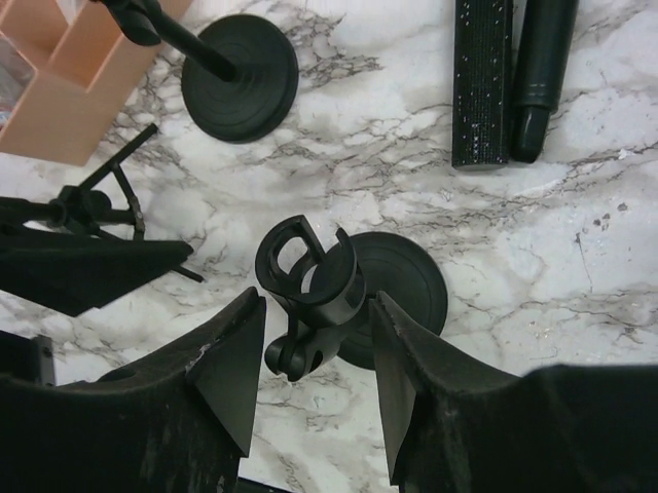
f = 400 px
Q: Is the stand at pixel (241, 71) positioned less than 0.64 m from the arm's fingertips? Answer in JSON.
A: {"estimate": true}
